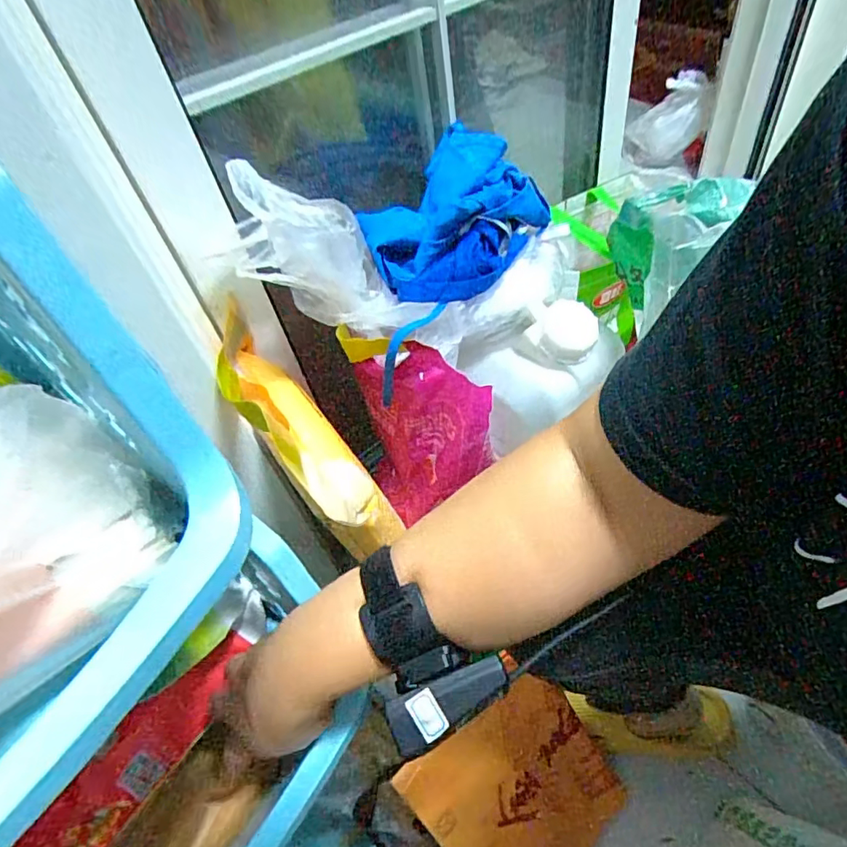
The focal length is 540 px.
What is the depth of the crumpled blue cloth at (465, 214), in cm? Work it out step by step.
Edges: (387, 287), (515, 165)
Real size ≈ 19.7 cm
Size in the image = sqrt((515 - 387)^2 + (287 - 165)^2) = 177 px
Depth = focal length * real size / size in the image = 540 * 19.7 / 177 = 60.1 cm
